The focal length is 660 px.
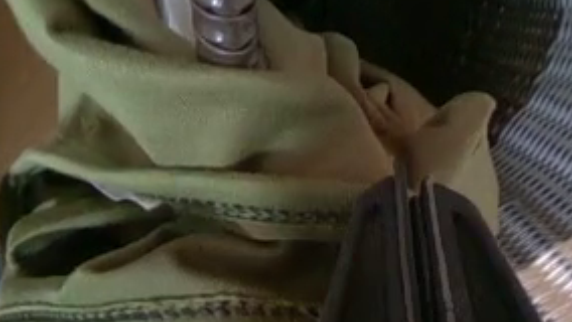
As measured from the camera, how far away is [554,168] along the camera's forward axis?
19.25 inches

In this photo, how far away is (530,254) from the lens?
1.416ft

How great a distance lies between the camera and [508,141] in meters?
0.558

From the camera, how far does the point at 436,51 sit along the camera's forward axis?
0.693 meters

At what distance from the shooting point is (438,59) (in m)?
0.692

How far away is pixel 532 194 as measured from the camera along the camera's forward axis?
48.4 cm

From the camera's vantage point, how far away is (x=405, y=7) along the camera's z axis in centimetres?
67.4

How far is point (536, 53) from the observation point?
580mm
